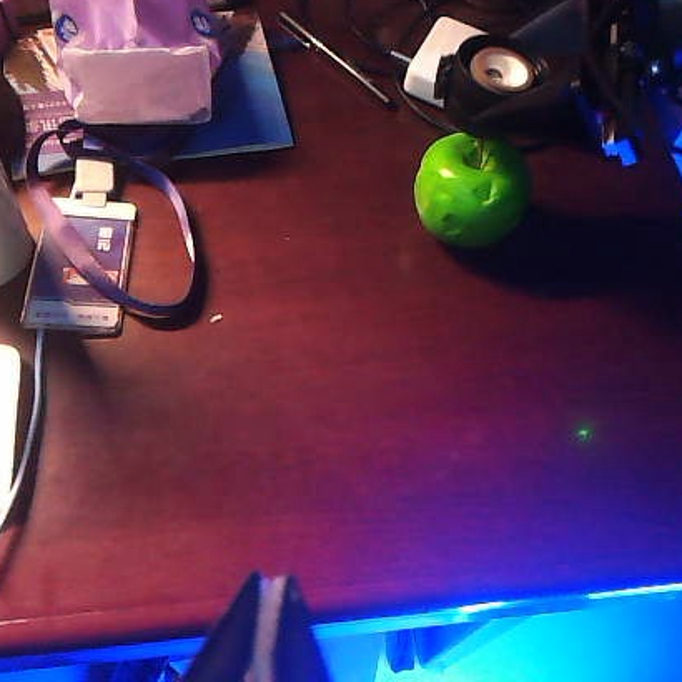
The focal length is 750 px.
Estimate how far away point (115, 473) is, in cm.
44.7
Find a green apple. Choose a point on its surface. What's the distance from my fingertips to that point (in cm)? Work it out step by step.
Where the fingertips would meet: pixel (269, 587), depth ≈ 9.5 cm
Green apple: pixel (471, 183), depth ≈ 50.1 cm
Ahead = object depth − fingertip depth = 50.1 − 9.5 = 40.6 cm
Right of the fingertips ≈ 9.4 cm
Down from the fingertips ≈ -10.5 cm
Straight-line distance = √(ahead² + right² + down²) = √(40.6² + 9.4² + (-10.5)²) = 43.0 cm
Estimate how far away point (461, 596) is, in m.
0.427
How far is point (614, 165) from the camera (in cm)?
62.0
